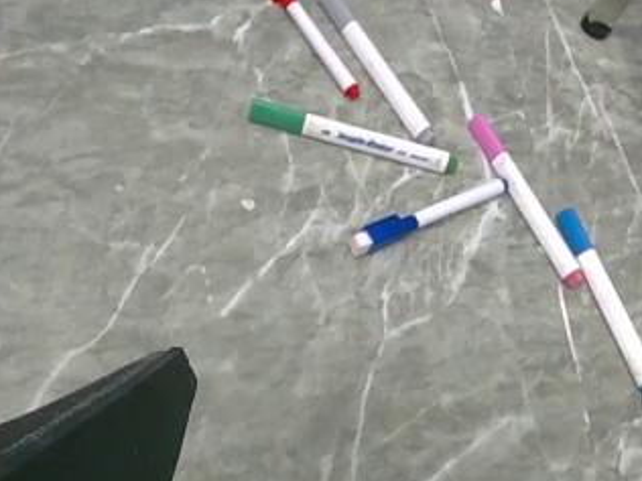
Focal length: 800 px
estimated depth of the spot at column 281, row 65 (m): 0.483
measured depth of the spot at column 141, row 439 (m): 0.133
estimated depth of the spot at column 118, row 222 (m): 0.410
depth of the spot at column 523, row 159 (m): 0.494
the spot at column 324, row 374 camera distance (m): 0.393
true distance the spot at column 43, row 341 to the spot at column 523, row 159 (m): 0.293
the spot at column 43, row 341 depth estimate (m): 0.373
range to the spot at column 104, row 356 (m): 0.375
